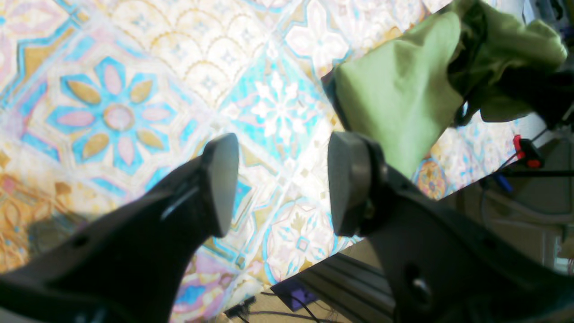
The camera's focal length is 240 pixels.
**Question:** Check whether the distance from the camera to the point at (465, 47) is below 20 cm.
**Answer:** no

**Question:** Which is closer to the camera if you compare the point at (69, 163) and the point at (402, 220)?
**Answer:** the point at (402, 220)

**Question:** Between the point at (63, 62) and the point at (271, 56), which is further from where the shot was taken?
**Answer:** the point at (271, 56)

**Question:** How far into the scene is the point at (121, 216), counting from the camera?
**Answer:** around 6.3 cm

**Question:** Camera distance of the point at (188, 237)?
**Answer:** around 8.3 cm

**Question:** Find the distance between the point at (188, 237) and the point at (69, 163).
**Answer:** around 11.4 cm

**Question:** Say how far the point at (63, 62) is from the point at (121, 216).
**Answer:** around 14.0 cm

